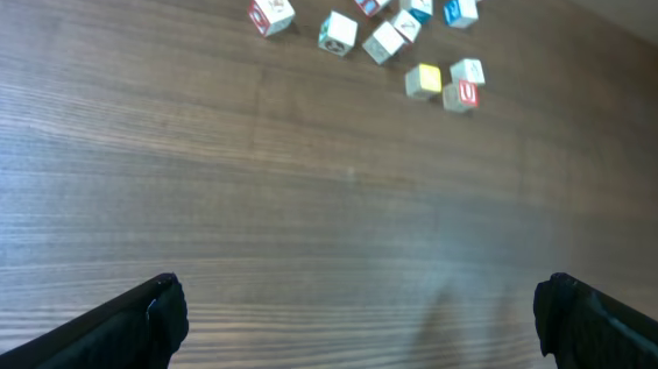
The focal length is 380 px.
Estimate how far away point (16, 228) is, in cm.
26.4
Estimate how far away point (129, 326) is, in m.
0.075
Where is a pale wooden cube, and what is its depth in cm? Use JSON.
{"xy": [270, 9], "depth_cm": 36.0}
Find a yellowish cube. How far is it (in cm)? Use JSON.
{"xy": [424, 85], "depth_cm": 43.5}
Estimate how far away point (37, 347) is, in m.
0.060
